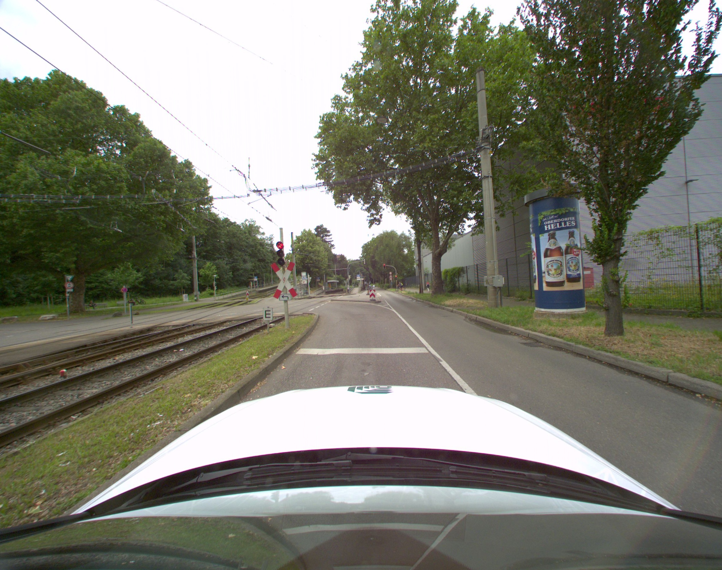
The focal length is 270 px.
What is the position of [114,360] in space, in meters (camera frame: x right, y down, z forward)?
(-6.68, 2.00, 7.16)

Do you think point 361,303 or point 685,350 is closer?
point 685,350

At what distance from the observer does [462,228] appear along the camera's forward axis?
823 inches

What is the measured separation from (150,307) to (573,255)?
42051mm

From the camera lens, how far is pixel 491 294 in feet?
41.1

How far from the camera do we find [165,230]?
2813 centimetres

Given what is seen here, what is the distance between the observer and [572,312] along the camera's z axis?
27.3 ft

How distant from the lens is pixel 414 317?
1252 cm

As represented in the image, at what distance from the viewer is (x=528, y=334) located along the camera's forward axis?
7.58 meters

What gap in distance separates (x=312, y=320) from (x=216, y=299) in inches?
1736

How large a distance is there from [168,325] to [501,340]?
50.7ft

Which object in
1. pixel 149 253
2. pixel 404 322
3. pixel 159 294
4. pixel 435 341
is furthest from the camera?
pixel 159 294

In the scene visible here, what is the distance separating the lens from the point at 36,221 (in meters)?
21.1

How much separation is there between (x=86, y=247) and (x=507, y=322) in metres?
32.1

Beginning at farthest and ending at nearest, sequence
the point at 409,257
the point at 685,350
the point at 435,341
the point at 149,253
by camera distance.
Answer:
1. the point at 409,257
2. the point at 149,253
3. the point at 435,341
4. the point at 685,350

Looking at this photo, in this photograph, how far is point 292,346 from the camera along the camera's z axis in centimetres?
624

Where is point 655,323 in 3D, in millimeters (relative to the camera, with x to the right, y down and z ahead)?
(7146, 984, 6673)

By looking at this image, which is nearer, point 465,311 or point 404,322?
point 404,322

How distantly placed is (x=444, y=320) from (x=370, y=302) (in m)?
12.6

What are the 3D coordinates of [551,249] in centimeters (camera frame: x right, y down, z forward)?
(588, -107, 855)

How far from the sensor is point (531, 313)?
369 inches

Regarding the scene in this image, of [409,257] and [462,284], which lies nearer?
[462,284]

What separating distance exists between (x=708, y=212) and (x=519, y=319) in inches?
689
